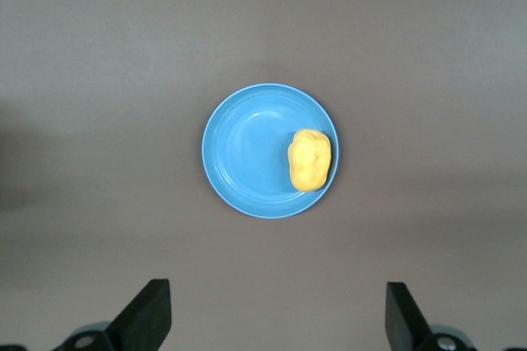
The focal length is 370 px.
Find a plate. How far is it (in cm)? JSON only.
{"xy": [249, 131], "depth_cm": 54.9}
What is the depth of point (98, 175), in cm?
56.5
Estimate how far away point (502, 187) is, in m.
0.562
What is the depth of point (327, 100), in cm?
54.5
